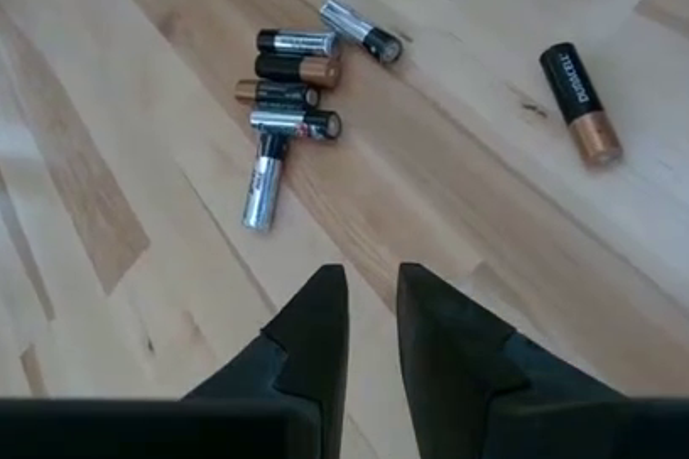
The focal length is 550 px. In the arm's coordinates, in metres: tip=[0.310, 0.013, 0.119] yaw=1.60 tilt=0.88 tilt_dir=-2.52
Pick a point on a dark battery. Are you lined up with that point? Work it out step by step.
Dark battery: at (595, 134)
Spot straight below the gripper: (524, 335)
Offset right in the image ≈ 0.037 m
Offset up in the image ≈ 0.069 m
Image right, in the arm's axes = (cos(yaw), sin(yaw)) = (cos(1.60), sin(1.60)) = (-0.029, 1.000)
Image up, in the arm's axes = (-sin(yaw), cos(yaw)) = (-1.000, -0.029)
Move = offset right × image right + offset up × image up = 0.037 × (-0.029, 1.000) + 0.069 × (-1.000, -0.029) = (-0.070, 0.035) m
Target = tip + move = (0.310, 0.013) + (-0.070, 0.035) = (0.240, 0.048) m
Distance to move = √((-0.070)² + 0.035²) = 0.078 m
Lined up (within 0.02 m)? 0.078 ≥ 0.02, so no
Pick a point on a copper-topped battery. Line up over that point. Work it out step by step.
Copper-topped battery: at (316, 71)
Spot straight below the gripper: (524, 335)
Offset right in the image ≈ -0.080 m
Offset up in the image ≈ 0.131 m
Image right, in the arm's axes = (cos(yaw), sin(yaw)) = (cos(1.60), sin(1.60)) = (-0.029, 1.000)
Image up, in the arm's axes = (-sin(yaw), cos(yaw)) = (-1.000, -0.029)
Move = offset right × image right + offset up × image up = -0.080 × (-0.029, 1.000) + 0.131 × (-1.000, -0.029) = (-0.129, -0.084) m
Target = tip + move = (0.310, 0.013) + (-0.129, -0.084) = (0.181, -0.071) m
Distance to move = √((-0.129)² + (-0.084)²) = 0.154 m
Lined up already (within 0.02 m)? 0.154 ≥ 0.02, so no
